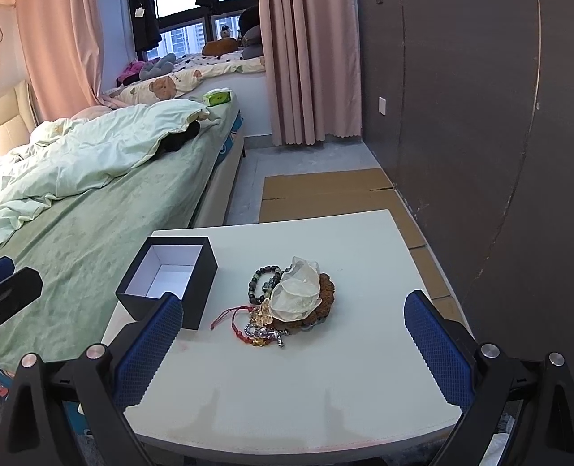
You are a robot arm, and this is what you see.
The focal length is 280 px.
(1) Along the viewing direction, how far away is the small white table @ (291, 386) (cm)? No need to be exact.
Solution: 26
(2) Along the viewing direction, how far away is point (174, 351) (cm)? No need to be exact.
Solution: 30
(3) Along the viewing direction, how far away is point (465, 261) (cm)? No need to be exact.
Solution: 73
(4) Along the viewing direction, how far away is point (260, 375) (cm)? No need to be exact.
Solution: 27
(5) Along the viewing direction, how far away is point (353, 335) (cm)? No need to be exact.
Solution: 29
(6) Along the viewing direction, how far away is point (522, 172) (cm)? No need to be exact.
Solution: 44
